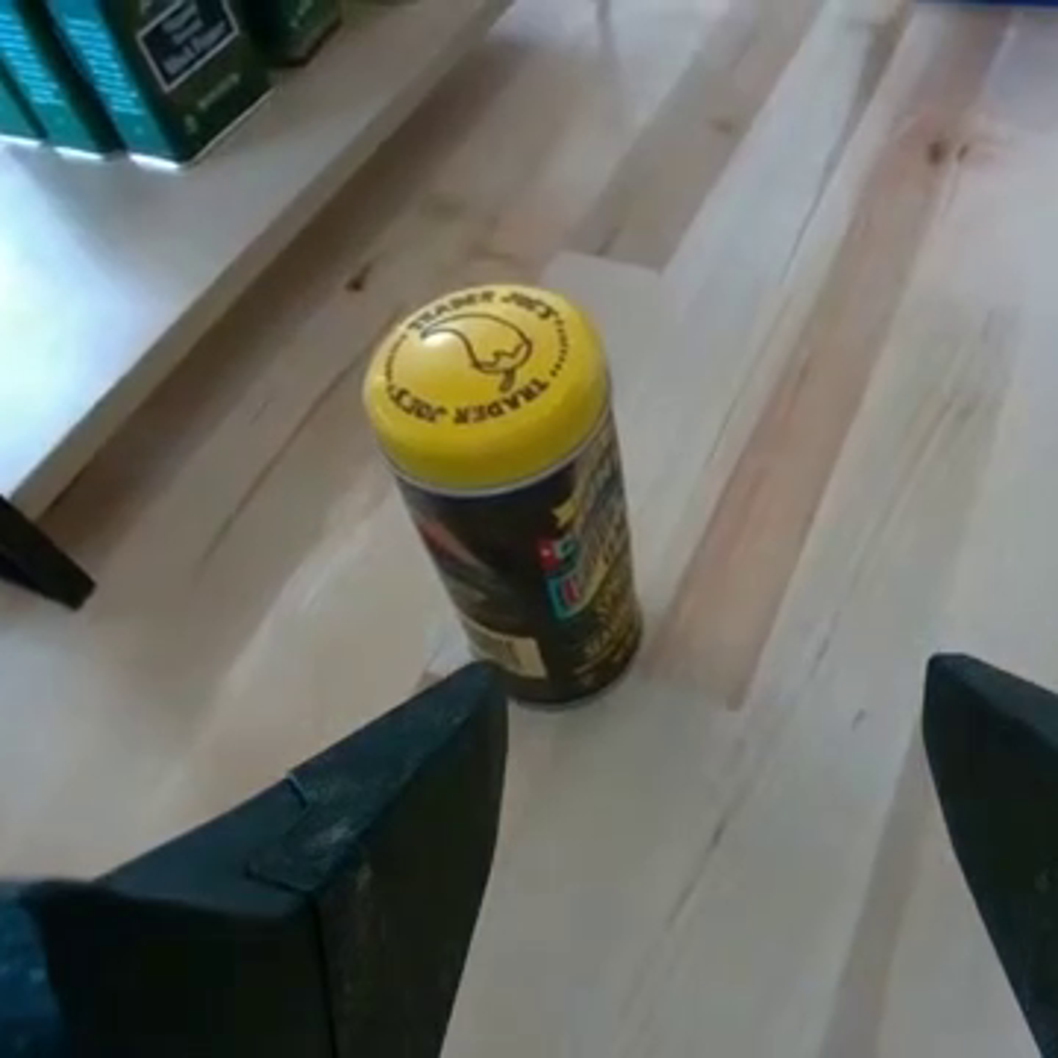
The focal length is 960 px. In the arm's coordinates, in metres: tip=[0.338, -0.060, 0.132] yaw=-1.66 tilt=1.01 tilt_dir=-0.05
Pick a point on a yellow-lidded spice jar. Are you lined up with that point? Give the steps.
Yellow-lidded spice jar: pixel (489, 380)
Spot straight below the gripper: (706, 991)
Offset right in the picture ≈ -0.036 m
Offset up in the picture ≈ 0.083 m
Picture right, in the arm's axes = (cos(yaw), sin(yaw)) = (cos(-1.66), sin(-1.66)) = (-0.089, -0.996)
Picture up, in the arm's axes = (-sin(yaw), cos(yaw)) = (0.996, -0.089)
Move = offset right * picture right + offset up * picture up = -0.036 * (-0.089, -0.996) + 0.083 * (0.996, -0.089) = (0.086, 0.028) m
New position = tip + move = (0.338, -0.060) + (0.086, 0.028) = (0.424, -0.032) m
Length of the move = sqrt(0.086^2 + 0.028^2) = 0.090 m
Lined up (within 0.02 m)? 0.090 >= 0.02, so no
